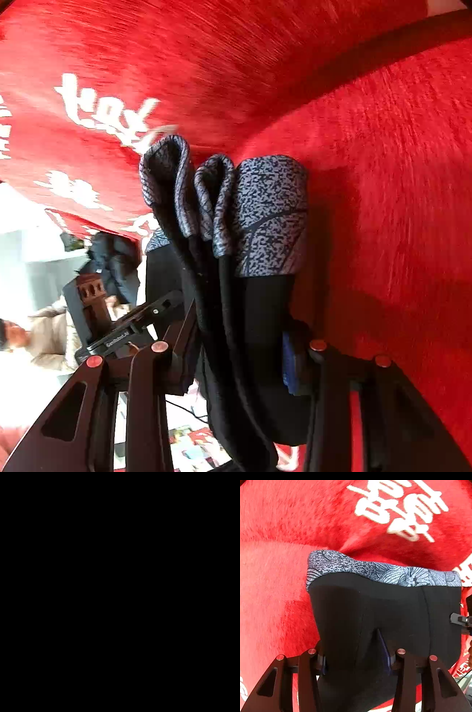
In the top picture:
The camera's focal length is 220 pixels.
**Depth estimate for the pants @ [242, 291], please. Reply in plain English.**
The camera is separated from the pants @ [242, 291] by 8.8cm.

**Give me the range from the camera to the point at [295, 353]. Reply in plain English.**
The estimated depth of the point at [295, 353] from the camera is 6.8cm.

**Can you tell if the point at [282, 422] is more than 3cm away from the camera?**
yep

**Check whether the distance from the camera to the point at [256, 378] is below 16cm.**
yep

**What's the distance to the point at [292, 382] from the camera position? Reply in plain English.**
Seen from the camera, the point at [292, 382] lies at a depth of 6.0cm.

